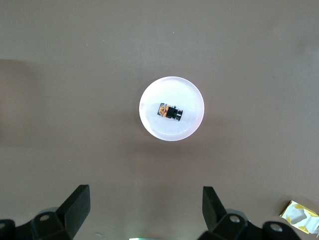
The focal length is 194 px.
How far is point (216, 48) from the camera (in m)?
0.531
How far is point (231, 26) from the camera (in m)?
0.519
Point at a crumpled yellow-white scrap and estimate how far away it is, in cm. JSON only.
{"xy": [299, 216], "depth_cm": 61.3}
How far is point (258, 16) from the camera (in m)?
0.513
